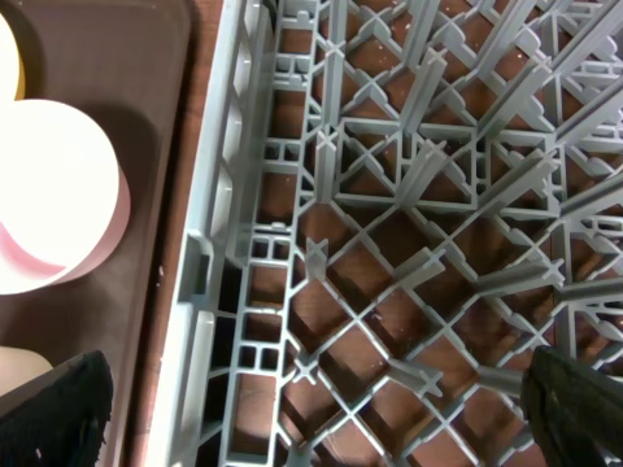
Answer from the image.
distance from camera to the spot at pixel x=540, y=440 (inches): 3.6
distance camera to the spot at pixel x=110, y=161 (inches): 9.8
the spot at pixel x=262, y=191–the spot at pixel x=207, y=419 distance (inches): 5.8
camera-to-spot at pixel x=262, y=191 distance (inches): 11.4
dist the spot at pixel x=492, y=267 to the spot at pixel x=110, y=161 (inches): 9.7
